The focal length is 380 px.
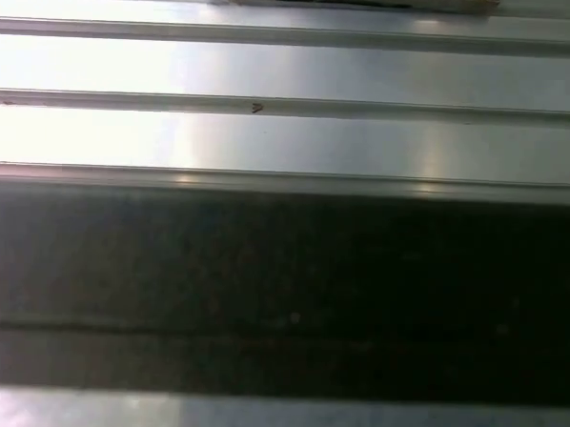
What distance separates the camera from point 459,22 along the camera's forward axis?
0.678ft

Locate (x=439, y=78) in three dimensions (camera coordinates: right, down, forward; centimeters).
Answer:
(8.2, -7.1, 19.9)

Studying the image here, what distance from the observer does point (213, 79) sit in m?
0.200

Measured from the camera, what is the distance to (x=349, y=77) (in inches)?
7.90

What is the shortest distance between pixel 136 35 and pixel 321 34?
0.100m

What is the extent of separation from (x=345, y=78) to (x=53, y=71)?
15.4cm

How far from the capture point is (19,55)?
20.3 centimetres

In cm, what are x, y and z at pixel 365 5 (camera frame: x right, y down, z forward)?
(4.4, -11.4, 20.8)

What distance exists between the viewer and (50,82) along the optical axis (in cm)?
19.8

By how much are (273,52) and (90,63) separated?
0.321 feet

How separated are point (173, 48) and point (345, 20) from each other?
0.095m

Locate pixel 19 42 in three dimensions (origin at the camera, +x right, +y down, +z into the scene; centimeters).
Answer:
(-14.3, -9.2, 20.5)

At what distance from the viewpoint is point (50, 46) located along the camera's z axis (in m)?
0.204

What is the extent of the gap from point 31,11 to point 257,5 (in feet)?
0.402

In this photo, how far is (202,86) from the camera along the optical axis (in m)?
0.199

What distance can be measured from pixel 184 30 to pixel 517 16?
182 millimetres

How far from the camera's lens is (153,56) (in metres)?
0.204

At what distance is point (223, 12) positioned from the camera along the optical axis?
20.7 cm
